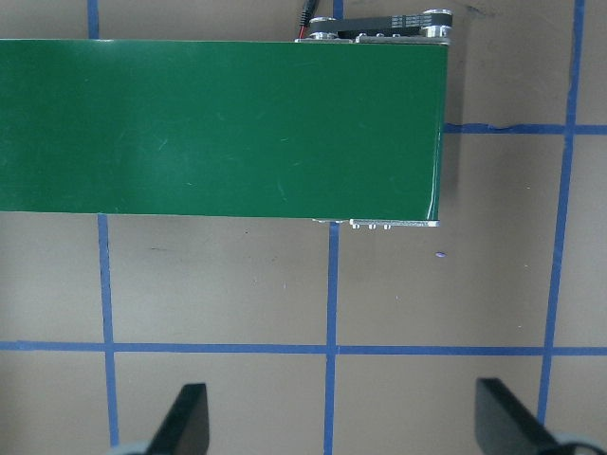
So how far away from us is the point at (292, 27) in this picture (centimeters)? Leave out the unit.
43.3
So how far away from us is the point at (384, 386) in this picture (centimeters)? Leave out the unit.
49.4
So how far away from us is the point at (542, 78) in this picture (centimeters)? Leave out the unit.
44.1
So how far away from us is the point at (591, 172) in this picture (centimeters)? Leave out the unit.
45.6
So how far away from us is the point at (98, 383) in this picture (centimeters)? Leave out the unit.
49.6
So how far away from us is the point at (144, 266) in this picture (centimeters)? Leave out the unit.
47.4
